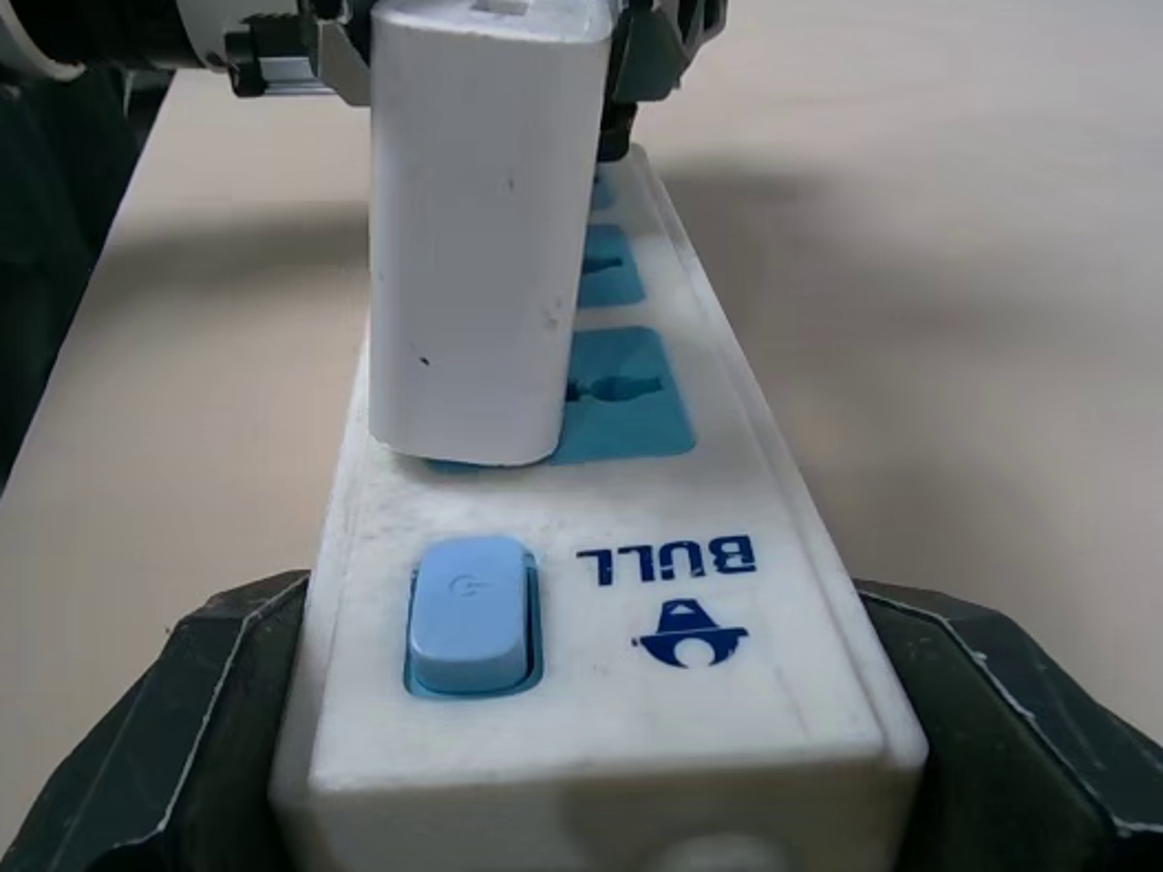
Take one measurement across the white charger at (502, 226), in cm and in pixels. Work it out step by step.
Physical span ≈ 2.2 cm
Edges: (372, 226), (586, 227)
Apparent span = √((586 − 372)² + (227 − 226)²) = 214 px
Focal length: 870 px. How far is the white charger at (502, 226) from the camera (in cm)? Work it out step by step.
Distance from the camera = focal length × physical span / apparent span = 870 × 2.2 / 214 = 8.9 cm
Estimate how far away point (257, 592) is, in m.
0.083
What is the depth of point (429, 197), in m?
0.085
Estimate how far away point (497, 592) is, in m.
0.080
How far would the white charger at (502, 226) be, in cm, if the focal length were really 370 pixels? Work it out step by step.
Distance from the camera = focal length × physical span / apparent span = 370 × 2.2 / 214 = 3.8 cm
